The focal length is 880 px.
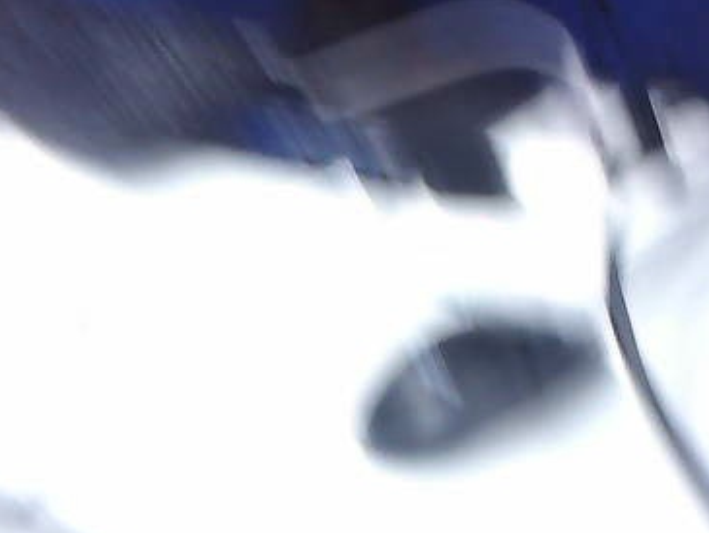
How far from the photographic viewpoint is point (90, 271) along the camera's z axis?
1.360 ft

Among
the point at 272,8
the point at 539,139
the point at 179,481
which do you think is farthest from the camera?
the point at 272,8

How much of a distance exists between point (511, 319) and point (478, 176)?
115 millimetres

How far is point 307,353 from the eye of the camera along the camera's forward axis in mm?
358

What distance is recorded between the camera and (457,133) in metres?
0.519

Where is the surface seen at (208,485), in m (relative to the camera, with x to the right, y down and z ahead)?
(-0.049, 0.074, 0.298)

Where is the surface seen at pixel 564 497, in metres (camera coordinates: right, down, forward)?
(0.068, 0.075, 0.282)

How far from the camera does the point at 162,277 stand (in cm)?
41.0

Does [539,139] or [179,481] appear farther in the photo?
[539,139]

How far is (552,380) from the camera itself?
1.038 feet

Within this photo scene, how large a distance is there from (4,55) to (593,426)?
0.434 meters

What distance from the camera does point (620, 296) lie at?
0.284 meters

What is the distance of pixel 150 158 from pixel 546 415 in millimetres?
295

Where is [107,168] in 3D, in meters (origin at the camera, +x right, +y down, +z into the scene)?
(-0.138, -0.055, 0.505)

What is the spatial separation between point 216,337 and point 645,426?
6.86 inches

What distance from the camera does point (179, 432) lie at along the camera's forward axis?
321mm

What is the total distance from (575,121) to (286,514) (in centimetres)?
28.3

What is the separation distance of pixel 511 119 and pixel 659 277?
0.590 feet

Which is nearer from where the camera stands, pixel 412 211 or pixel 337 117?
pixel 412 211

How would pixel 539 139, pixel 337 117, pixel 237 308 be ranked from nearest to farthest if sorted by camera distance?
pixel 237 308, pixel 539 139, pixel 337 117

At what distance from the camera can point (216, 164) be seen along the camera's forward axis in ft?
1.660

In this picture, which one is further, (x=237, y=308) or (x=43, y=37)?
(x=43, y=37)

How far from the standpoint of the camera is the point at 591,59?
1.958 feet
